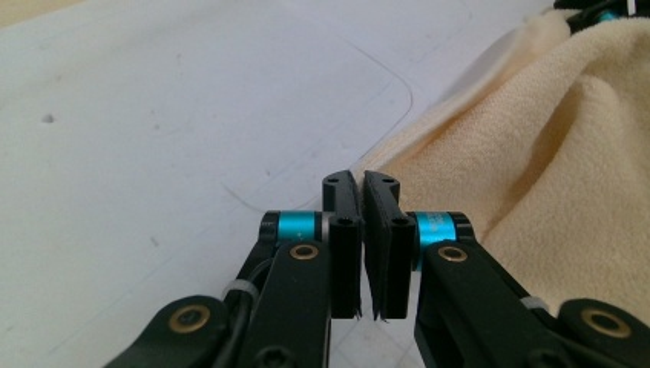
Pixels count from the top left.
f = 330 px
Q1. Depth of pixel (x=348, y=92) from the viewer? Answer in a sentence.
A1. From the lens, pixel (x=348, y=92) is about 22 centimeters away.

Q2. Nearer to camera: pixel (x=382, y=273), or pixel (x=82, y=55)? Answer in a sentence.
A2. From the camera's viewpoint, the closer of pixel (x=382, y=273) and pixel (x=82, y=55) is pixel (x=382, y=273).

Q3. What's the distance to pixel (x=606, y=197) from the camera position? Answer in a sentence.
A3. The picture puts pixel (x=606, y=197) at a depth of 15 centimeters.

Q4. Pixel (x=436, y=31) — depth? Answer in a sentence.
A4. The estimated depth of pixel (x=436, y=31) from the camera is 27 centimeters.

